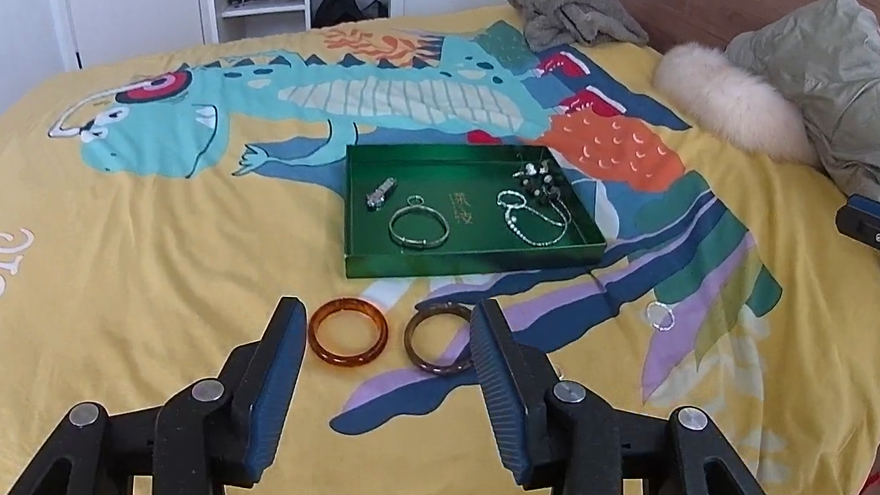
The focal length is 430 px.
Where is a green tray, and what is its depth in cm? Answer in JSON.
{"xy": [435, 265], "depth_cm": 44.2}
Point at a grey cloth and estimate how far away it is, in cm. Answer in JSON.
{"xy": [575, 8], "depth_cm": 85.4}
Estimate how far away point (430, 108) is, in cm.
73.9
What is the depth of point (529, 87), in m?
0.840
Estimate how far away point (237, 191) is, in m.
0.556
